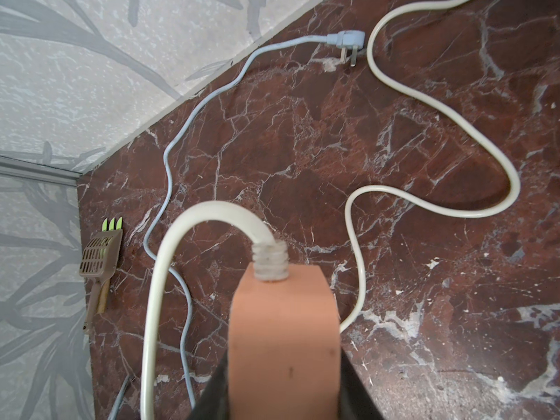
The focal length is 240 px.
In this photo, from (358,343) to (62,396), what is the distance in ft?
2.097

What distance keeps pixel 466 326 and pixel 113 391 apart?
64.0 centimetres

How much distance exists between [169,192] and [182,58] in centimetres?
23.4

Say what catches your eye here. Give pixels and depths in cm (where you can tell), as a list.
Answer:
- cream cord [157, 291]
- blue-grey cable [172, 145]
- salmon power strip [281, 319]: 7.1 cm
- marble tabletop [427, 291]: 27.7 cm

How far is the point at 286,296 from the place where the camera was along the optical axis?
0.250ft

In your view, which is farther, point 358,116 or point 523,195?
point 358,116

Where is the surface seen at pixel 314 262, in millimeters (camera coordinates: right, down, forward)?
(49, 70, 337)

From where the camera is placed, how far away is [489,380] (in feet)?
0.805

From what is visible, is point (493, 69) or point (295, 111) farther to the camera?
point (295, 111)

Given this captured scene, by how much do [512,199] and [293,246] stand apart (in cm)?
25.4

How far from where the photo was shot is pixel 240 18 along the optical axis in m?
0.402

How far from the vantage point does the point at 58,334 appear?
0.532 m

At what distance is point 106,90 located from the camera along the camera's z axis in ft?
1.491

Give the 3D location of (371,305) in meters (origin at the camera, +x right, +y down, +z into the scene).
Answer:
(0.118, 0.114, 0.300)

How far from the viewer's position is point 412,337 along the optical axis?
27.8 cm

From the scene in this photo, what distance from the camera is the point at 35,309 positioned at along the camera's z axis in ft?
1.682

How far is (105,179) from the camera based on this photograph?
570mm

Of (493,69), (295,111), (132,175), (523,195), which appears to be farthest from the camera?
(132,175)
